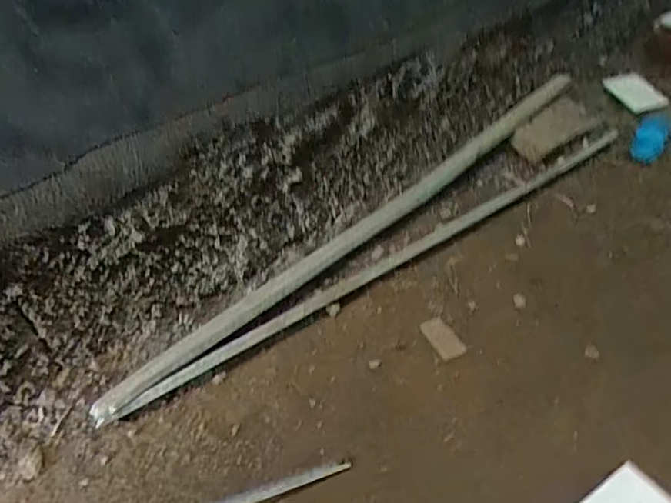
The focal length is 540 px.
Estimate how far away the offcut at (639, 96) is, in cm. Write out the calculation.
Endpoints: (602, 79), (668, 104)
True size ≈ 15.5 cm
Size in the image = √((668 - 602)² + (104 - 79)²) = 71 px
Depth = focal length × true size / size in the image = 540 × 15.5 / 71 = 117.9 cm
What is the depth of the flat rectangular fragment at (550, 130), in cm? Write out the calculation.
Endpoints: (517, 152), (584, 107)
True size ≈ 16.7 cm
Size in the image = √((584 - 517)² + (152 - 107)²) = 81 px
Depth = focal length × true size / size in the image = 540 × 16.7 / 81 = 111.3 cm
